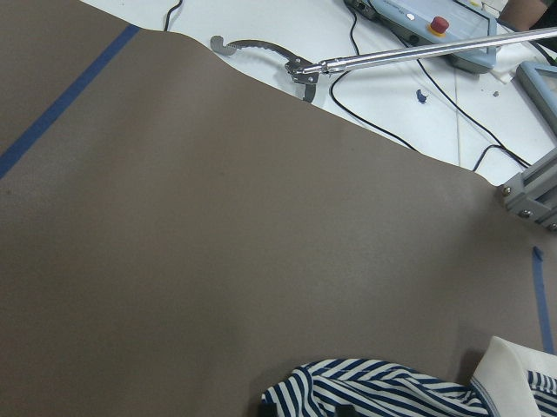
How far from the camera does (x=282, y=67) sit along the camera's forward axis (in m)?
0.558

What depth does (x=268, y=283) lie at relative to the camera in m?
0.259

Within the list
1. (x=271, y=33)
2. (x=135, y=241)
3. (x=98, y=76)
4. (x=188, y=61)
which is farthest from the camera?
(x=271, y=33)

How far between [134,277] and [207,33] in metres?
0.427

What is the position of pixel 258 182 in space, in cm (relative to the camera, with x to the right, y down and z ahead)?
(-1.5, -2.1, 30.1)

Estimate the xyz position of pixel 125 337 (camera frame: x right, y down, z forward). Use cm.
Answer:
(-8.1, 6.7, 21.4)

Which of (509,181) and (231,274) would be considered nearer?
(231,274)

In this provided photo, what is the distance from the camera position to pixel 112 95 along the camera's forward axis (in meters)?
0.300

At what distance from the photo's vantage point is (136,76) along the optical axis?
319 millimetres

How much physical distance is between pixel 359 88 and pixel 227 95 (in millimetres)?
315

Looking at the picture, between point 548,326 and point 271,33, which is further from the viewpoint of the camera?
point 271,33

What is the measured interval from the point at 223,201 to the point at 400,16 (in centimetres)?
57.6

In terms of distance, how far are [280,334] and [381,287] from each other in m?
0.085

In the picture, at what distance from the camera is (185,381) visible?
0.697ft

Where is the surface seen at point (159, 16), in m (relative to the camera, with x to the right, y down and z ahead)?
(-0.159, -0.261, 0.541)

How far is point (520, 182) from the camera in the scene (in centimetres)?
36.1

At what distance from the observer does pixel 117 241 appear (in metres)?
0.241

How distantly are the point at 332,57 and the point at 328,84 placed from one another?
0.071 m

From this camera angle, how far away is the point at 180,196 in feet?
0.894

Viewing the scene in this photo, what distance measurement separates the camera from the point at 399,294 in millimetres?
288

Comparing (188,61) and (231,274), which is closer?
(231,274)

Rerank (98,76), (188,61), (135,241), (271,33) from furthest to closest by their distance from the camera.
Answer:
1. (271,33)
2. (188,61)
3. (98,76)
4. (135,241)

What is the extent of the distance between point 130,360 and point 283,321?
8.9 centimetres
